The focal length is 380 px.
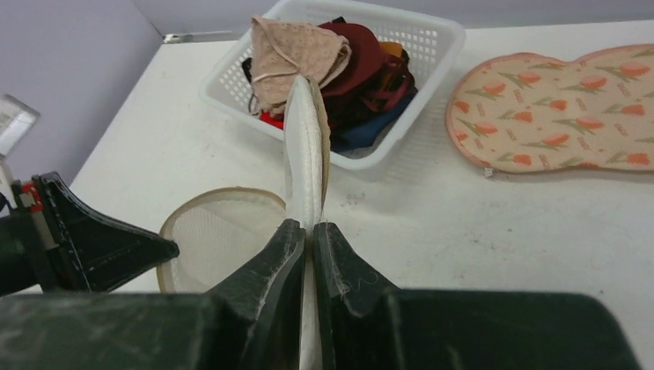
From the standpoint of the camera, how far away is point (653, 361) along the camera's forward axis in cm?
36.5

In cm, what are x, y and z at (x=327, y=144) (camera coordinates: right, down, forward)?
(0.0, -1.6, 15.4)

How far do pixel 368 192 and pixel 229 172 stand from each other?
0.244 metres

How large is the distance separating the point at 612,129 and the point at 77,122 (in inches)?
36.66

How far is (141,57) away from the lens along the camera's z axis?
0.908 meters

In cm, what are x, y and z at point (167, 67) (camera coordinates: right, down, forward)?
(-36.4, -26.8, 85.5)

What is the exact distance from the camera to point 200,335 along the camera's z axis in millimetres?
35

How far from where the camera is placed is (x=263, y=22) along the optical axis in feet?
1.765

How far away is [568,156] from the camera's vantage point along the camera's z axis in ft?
1.490

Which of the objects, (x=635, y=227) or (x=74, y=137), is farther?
(x=74, y=137)

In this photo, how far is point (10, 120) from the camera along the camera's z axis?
0.813 ft

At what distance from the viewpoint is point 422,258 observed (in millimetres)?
476

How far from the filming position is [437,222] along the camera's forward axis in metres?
0.493

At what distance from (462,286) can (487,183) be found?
141 millimetres

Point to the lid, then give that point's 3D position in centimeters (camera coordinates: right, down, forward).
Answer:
(304,145), at (-0.9, -1.6, 15.2)

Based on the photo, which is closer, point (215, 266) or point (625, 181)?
point (215, 266)

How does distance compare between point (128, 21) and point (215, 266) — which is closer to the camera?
point (215, 266)

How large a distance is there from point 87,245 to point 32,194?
0.177 feet
